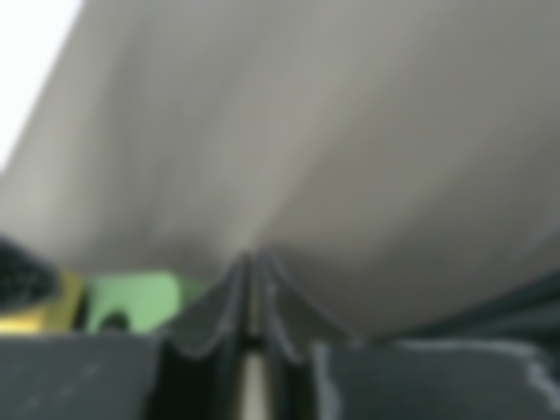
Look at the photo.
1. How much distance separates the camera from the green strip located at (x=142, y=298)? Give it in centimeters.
It's about 14 centimetres away.
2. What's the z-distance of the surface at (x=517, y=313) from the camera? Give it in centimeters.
10 centimetres from the camera.
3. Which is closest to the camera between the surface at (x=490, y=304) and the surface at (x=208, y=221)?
The surface at (x=490, y=304), by the look of it.
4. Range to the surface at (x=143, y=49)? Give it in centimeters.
I'd estimate 21 centimetres.
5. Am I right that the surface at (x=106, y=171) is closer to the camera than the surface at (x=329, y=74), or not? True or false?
false
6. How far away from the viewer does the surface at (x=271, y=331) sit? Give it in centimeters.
Its depth is about 8 centimetres.
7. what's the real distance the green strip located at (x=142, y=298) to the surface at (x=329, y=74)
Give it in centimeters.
Around 10 centimetres.
